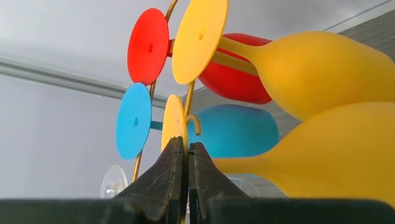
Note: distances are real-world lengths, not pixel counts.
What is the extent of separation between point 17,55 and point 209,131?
534mm

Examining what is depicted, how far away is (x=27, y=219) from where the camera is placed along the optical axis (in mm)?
32

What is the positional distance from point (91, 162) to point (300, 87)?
65.3 cm

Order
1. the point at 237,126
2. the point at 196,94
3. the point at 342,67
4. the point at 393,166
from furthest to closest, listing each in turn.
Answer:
the point at 196,94, the point at 237,126, the point at 342,67, the point at 393,166

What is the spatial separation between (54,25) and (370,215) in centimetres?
60.4

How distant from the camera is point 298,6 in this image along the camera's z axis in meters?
0.491

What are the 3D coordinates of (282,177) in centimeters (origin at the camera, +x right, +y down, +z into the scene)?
(4.2, 3.2, 15.6)

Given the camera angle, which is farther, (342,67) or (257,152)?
(257,152)

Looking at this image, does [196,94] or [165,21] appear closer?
[165,21]

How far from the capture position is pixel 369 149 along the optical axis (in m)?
0.158

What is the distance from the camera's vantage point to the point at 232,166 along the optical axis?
0.490 ft

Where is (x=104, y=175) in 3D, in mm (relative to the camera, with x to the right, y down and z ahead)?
(-233, 157, 781)

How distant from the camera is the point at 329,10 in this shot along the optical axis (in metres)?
0.497

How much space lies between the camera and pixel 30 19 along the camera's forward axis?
20.92 inches

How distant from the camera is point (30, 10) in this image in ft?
1.655

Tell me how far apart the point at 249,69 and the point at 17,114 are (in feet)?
1.957

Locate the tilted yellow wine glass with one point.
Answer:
(384, 163)

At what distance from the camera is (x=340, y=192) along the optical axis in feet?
0.500
